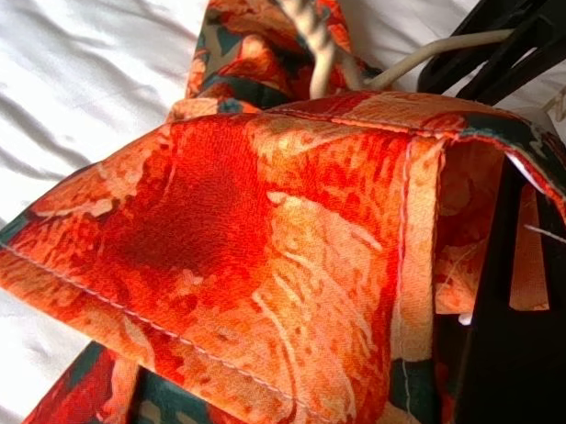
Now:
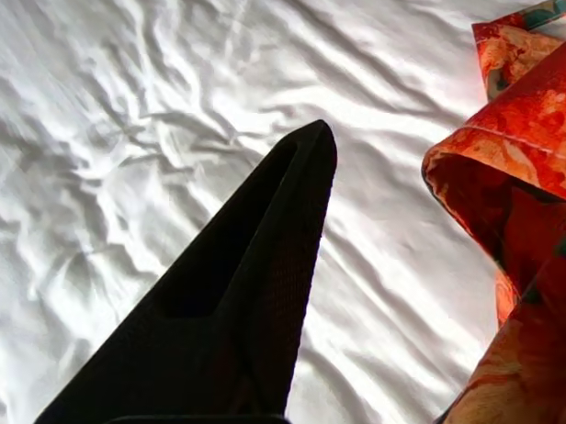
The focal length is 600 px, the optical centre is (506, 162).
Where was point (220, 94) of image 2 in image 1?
out of view
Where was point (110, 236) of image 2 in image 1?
out of view
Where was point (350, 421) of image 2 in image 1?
out of view
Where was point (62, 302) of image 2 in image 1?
out of view
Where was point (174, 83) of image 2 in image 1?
out of view
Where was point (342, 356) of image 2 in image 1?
out of view
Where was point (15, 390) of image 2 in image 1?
out of view
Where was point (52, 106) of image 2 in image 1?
out of view
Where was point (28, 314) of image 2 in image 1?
out of view
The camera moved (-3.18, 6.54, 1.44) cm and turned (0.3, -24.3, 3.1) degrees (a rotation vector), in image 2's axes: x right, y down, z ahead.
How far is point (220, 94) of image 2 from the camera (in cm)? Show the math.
In image 1: out of view, so can't triangulate
Estimated depth ≈ 52.4 cm
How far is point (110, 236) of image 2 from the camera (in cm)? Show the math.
In image 1: out of view, so can't triangulate
Estimated depth ≈ 46.8 cm
